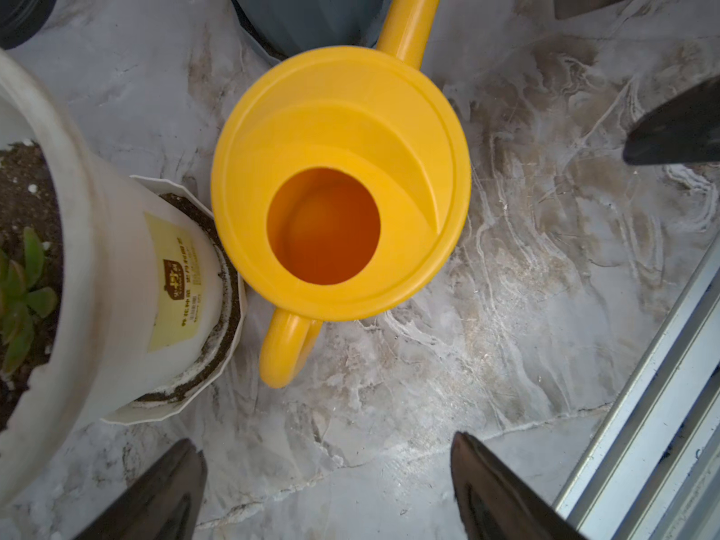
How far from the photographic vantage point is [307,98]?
0.352 feet

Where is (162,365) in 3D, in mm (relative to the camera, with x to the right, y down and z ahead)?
(-106, 48, 149)

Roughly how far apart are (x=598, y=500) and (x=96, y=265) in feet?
1.04

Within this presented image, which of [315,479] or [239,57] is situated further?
[239,57]

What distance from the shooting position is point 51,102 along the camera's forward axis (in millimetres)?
87

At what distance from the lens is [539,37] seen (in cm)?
24.7

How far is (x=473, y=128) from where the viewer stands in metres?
0.24

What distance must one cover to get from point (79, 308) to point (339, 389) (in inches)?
6.63

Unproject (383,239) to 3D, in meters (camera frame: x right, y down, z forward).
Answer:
(0.008, -0.010, 0.108)

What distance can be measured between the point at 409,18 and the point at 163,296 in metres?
0.16

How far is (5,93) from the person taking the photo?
8.3 centimetres

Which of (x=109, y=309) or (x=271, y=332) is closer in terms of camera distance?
(x=109, y=309)

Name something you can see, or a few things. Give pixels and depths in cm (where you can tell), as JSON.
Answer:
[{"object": "yellow watering can", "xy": [340, 187]}, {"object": "wider white pot", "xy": [79, 235], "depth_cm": 8.0}]

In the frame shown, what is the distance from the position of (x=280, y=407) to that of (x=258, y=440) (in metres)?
0.03

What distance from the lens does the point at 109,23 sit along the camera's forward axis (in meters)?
0.23

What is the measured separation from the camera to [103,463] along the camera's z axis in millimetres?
203

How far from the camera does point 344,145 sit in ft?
0.36

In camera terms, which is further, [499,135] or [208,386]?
[499,135]
